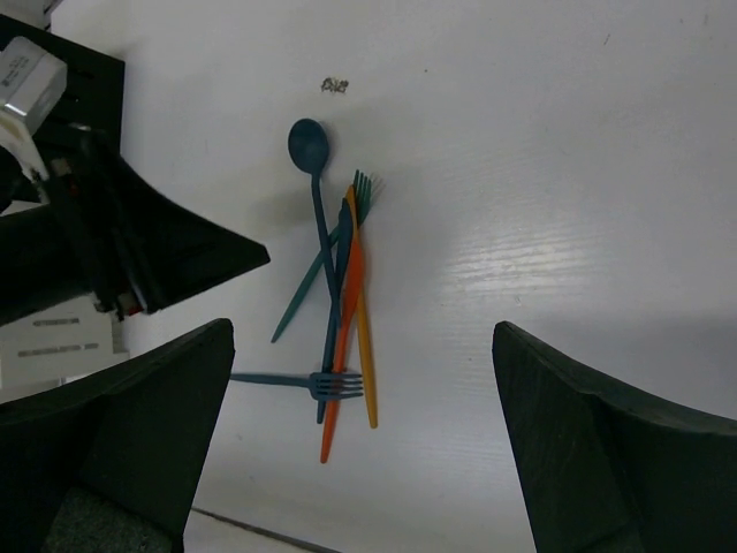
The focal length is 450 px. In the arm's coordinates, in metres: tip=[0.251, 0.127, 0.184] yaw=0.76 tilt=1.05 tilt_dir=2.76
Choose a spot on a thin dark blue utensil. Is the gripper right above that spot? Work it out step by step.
Thin dark blue utensil: at (328, 386)
Going straight down, the gripper lands at: (528, 311)
Offset right in the image ≈ -0.158 m
Offset up in the image ≈ -0.063 m
Image right, in the arm's axes = (cos(yaw), sin(yaw)) = (cos(0.76), sin(0.76)) = (0.725, 0.689)
Image up, in the arm's axes = (-sin(yaw), cos(yaw)) = (-0.689, 0.725)
Move = offset right × image right + offset up × image up = -0.158 × (0.725, 0.689) + (-0.063) × (-0.689, 0.725) = (-0.071, -0.155) m
New position = tip + move = (0.251, 0.127) + (-0.071, -0.155) = (0.180, -0.028) m
Distance to move = √((-0.071)² + (-0.155)²) = 0.170 m
Lined up (within 0.02 m)? 0.170 ≥ 0.02, so no
